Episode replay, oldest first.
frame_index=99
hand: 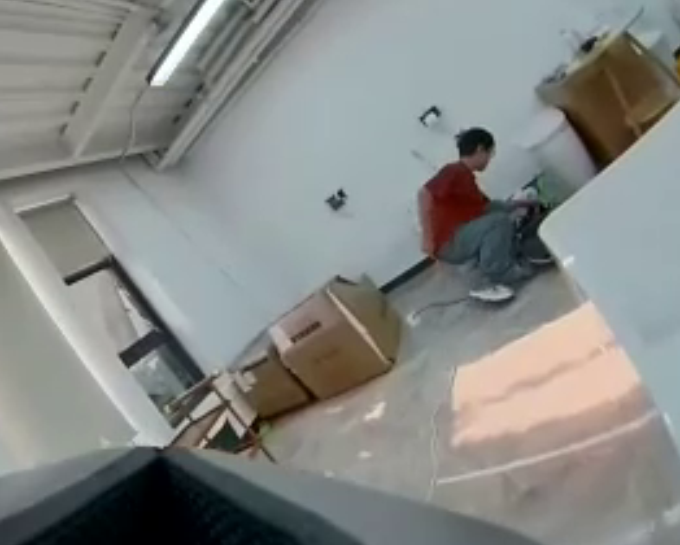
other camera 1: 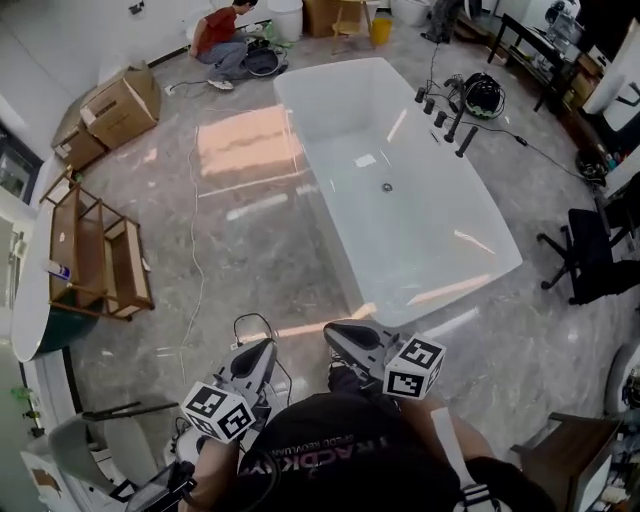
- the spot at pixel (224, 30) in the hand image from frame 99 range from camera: 10 ft.
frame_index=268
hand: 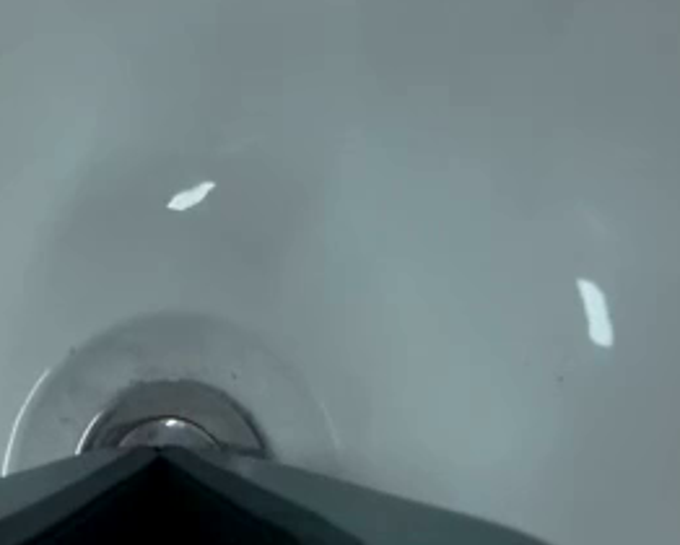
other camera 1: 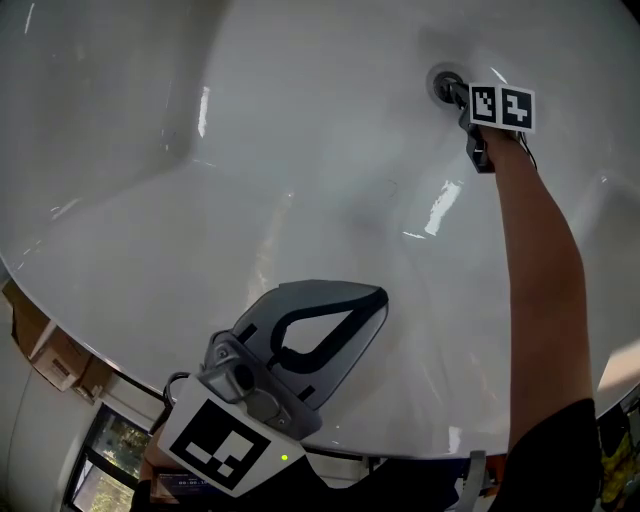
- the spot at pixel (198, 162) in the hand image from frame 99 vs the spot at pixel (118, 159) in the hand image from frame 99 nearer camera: The spot at pixel (118, 159) in the hand image from frame 99.
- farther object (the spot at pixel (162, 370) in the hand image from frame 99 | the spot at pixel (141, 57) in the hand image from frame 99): The spot at pixel (162, 370) in the hand image from frame 99.
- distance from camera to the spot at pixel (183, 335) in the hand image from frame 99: 10 ft.
